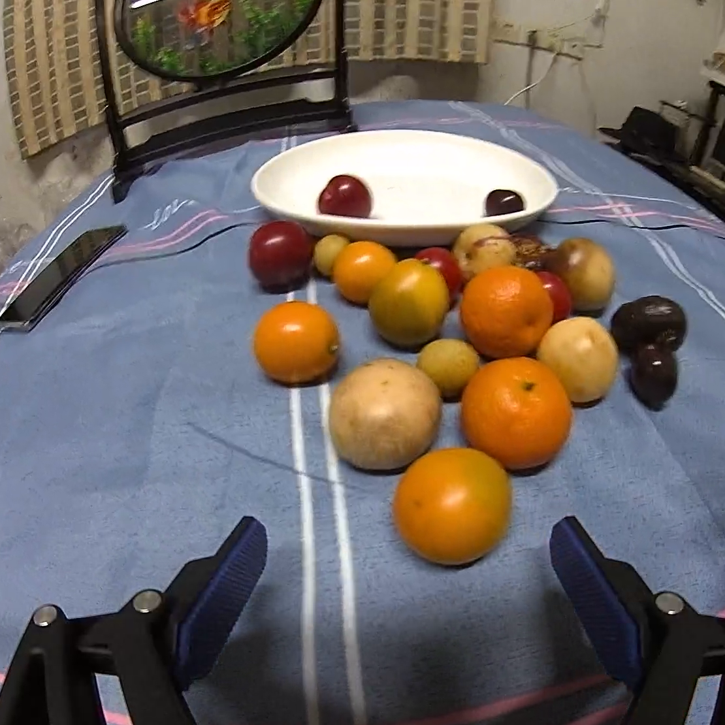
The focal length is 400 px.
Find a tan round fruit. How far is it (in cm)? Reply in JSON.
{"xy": [385, 415], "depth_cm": 13.9}
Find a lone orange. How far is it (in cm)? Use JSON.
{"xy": [296, 343], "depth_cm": 16.3}
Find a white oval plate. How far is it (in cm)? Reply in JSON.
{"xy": [407, 160], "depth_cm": 36.0}
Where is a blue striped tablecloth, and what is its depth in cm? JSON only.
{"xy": [81, 421], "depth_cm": 16.2}
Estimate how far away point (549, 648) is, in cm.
10.7
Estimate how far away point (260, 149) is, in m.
0.44
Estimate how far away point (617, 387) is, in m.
0.18
